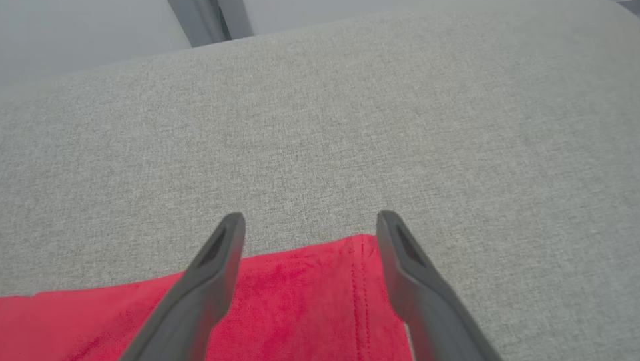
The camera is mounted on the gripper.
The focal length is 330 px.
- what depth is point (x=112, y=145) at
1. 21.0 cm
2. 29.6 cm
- 1. 21.0 cm
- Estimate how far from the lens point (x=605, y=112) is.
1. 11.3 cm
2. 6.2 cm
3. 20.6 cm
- 3. 20.6 cm
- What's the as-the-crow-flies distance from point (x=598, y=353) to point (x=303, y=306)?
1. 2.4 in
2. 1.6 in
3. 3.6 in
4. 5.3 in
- 4. 5.3 in
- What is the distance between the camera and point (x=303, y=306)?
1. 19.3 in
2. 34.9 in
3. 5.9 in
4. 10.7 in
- 3. 5.9 in
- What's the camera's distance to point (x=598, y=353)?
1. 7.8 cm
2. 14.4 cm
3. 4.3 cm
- 2. 14.4 cm
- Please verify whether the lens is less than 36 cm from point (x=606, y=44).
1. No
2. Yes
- 2. Yes
